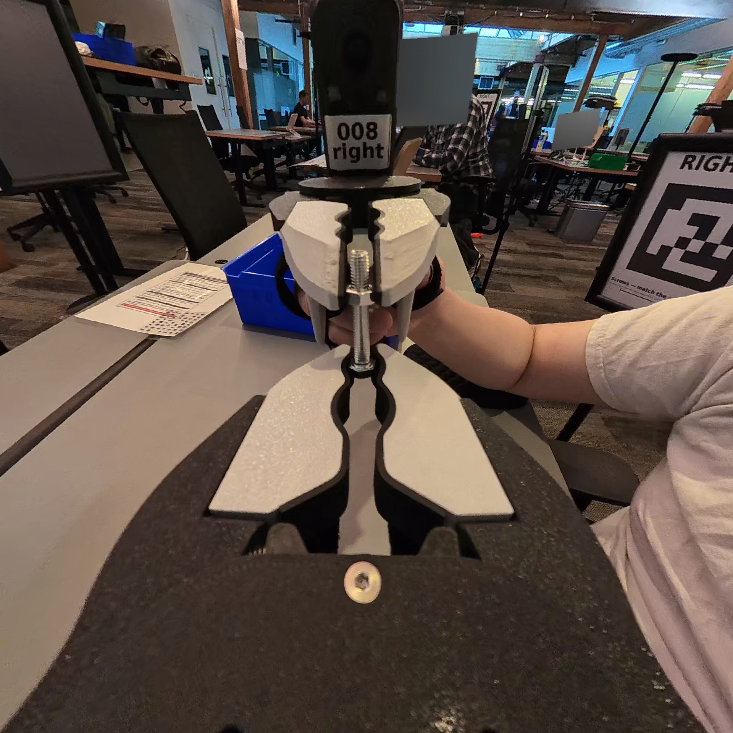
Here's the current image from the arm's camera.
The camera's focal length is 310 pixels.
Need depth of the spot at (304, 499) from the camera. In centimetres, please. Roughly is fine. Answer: Around 7 centimetres
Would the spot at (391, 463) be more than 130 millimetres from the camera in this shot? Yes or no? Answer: No
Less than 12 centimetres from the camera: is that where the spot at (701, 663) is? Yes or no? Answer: No
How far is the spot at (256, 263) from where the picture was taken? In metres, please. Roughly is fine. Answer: Around 0.57 metres
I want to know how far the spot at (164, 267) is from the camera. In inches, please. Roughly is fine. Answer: Around 28 inches
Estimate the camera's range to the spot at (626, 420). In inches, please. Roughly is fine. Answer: Around 57 inches
